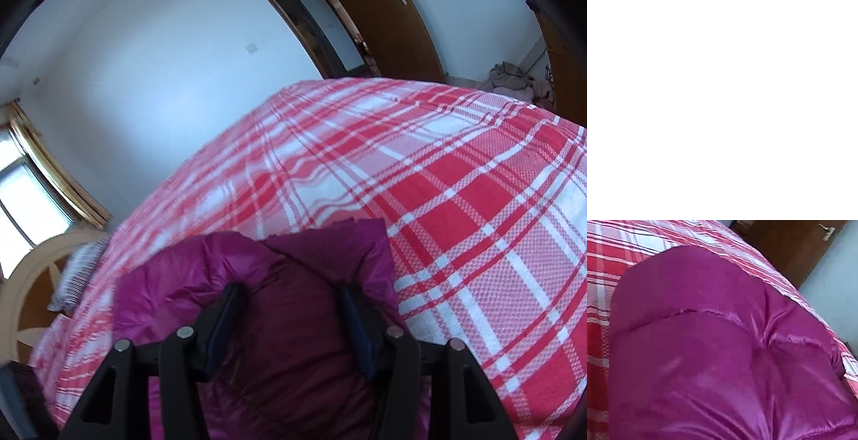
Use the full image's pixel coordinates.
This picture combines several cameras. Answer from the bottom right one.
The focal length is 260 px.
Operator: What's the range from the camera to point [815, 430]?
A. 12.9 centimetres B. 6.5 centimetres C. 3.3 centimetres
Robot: A.
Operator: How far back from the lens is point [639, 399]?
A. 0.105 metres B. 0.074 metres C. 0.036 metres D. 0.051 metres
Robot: A.
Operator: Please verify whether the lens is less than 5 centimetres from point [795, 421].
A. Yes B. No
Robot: B.
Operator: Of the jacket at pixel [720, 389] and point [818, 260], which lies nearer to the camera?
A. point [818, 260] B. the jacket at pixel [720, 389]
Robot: B.
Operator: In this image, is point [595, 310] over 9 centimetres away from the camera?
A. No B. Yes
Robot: B.
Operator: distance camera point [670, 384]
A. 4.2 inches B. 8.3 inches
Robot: A.
